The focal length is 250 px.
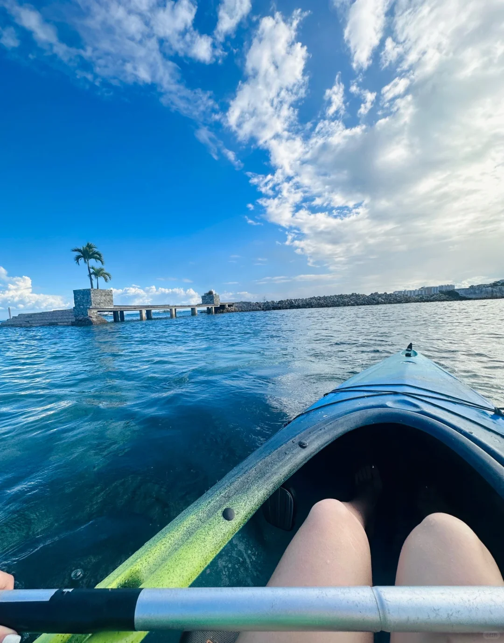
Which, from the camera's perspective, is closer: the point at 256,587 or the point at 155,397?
the point at 256,587

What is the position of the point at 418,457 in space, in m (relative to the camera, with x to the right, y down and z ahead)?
(1.41, 1.15, 2.10)

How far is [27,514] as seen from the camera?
2178mm

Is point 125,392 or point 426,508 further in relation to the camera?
point 125,392

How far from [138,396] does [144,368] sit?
2.51 metres

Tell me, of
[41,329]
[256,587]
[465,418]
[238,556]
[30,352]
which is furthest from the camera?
[41,329]

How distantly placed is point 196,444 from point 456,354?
8.43 meters

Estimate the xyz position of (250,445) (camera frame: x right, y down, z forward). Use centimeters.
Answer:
(-2, 161, 321)

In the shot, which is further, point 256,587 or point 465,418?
point 465,418

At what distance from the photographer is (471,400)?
2512 mm

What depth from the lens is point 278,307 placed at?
57531mm

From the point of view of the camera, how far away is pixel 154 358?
29.6 ft

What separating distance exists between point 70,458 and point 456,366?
325 inches

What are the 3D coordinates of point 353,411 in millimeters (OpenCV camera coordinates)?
(861, 764, 2102)

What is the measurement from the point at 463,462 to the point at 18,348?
1851cm

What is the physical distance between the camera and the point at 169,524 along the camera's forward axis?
1.28m

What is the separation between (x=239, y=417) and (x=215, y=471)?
1.37m

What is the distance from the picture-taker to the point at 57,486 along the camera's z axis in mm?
2539

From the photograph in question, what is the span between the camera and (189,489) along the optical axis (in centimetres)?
243

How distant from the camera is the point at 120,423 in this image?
3900mm

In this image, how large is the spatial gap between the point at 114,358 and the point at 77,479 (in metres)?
7.42

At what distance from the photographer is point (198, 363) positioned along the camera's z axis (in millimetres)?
7961

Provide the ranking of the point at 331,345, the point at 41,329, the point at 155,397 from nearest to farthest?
the point at 155,397 → the point at 331,345 → the point at 41,329
